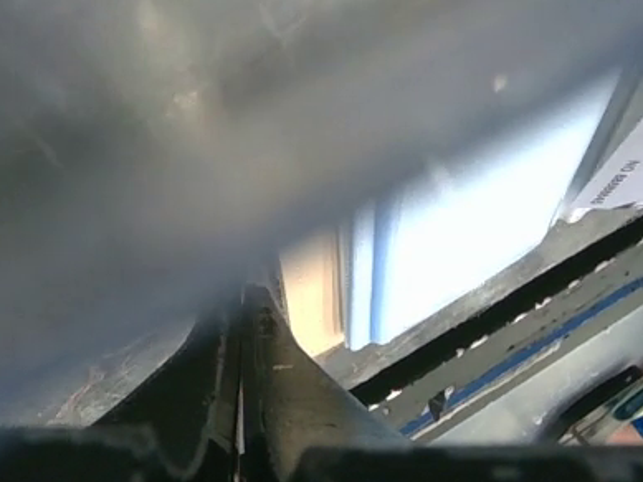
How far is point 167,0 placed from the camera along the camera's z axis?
8.3 centimetres

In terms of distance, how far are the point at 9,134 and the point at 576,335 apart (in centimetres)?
36.2

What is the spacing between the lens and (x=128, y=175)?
0.336 feet

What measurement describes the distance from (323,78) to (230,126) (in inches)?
0.65

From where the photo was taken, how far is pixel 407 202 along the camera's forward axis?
0.156m

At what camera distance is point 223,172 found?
0.114m

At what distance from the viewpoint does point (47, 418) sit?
0.480 feet

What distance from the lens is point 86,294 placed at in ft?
0.389

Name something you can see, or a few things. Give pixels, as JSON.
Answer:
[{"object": "holder", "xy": [440, 250]}]

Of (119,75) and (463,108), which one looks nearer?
(119,75)

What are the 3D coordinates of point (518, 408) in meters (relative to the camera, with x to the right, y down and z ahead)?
(0.124, 0.107, 0.476)

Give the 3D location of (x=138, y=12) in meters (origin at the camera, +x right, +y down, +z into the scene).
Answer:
(-0.022, -0.027, 0.082)

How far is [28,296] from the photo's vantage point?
0.363ft

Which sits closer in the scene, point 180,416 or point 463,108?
point 180,416

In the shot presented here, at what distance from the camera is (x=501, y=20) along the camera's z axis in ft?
0.412

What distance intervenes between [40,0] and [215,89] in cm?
3.0

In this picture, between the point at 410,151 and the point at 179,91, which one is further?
the point at 410,151

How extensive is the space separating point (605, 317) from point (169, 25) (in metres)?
0.360
